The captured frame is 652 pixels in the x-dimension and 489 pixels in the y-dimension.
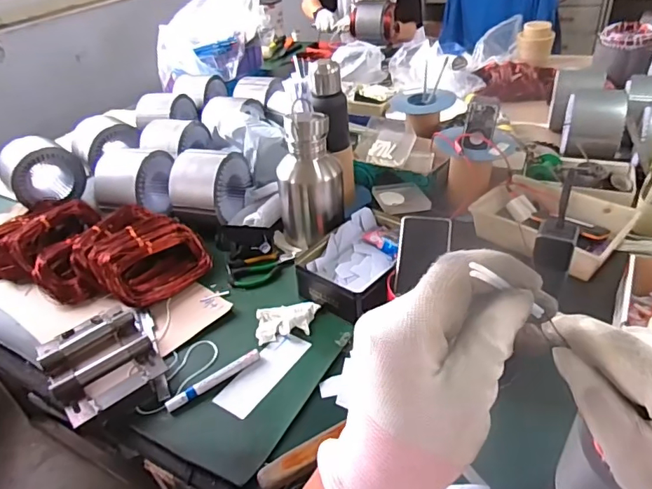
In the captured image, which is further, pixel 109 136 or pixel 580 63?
pixel 580 63

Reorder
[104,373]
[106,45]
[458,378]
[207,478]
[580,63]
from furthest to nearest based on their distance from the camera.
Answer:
1. [106,45]
2. [580,63]
3. [104,373]
4. [207,478]
5. [458,378]

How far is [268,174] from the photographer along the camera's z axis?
40.19 inches

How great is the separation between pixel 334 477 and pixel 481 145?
2.667 ft

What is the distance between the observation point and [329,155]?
0.885 metres

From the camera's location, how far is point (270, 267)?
2.929 feet

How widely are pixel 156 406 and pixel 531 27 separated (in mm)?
1635

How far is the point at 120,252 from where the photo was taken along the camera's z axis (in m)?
0.837

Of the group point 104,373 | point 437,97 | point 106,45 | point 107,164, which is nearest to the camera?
point 104,373

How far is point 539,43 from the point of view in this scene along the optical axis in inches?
64.55

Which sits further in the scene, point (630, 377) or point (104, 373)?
point (104, 373)

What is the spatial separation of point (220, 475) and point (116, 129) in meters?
0.907

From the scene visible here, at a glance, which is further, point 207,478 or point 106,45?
point 106,45

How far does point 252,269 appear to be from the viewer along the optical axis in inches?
35.26

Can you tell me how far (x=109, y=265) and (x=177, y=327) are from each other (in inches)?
6.26

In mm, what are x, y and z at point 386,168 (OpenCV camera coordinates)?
(132, -166, 1055)

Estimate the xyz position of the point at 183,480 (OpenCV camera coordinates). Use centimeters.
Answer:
(-17.2, 28.5, 58.3)

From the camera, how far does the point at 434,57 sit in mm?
1585

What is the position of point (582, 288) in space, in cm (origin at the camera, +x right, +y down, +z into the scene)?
(43.4, 7.5, 82.1)

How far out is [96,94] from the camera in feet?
6.113

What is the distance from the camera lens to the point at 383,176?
1070mm

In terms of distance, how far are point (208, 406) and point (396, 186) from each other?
57.9 cm

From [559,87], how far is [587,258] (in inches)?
23.79
